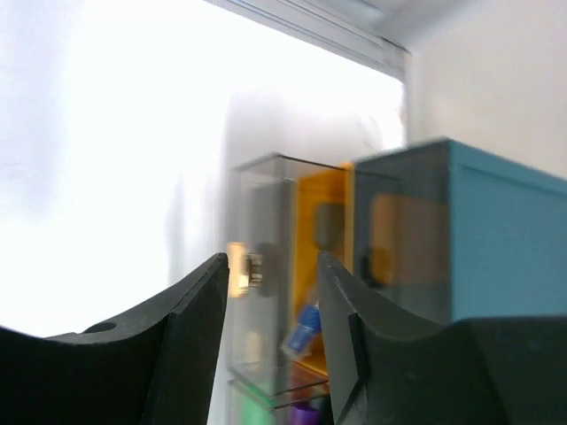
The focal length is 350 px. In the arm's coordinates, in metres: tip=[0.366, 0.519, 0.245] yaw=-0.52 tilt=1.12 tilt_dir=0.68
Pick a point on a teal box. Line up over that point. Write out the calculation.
Teal box: at (459, 226)
Where the gripper would land: (140, 259)
Gap right in the image ≈ 0.109 m
Gap up in the image ≈ 0.017 m
Image right, in the arm's axes = (cos(yaw), sin(yaw)) = (cos(-0.52), sin(-0.52)) = (0.868, -0.497)
Image up, in the arm's axes = (-sin(yaw), cos(yaw)) = (0.497, 0.868)
Move = gap right * image right + gap up * image up = 0.109 * (0.868, -0.497) + 0.017 * (0.497, 0.868) = (0.103, -0.039) m
Goal = tip + move = (0.366, 0.519) + (0.103, -0.039) = (0.469, 0.480) m
Distance to move = sqrt(0.103^2 + (-0.039)^2) = 0.110 m
Lined up already (within 0.02 m)? 0.110 >= 0.02, so no
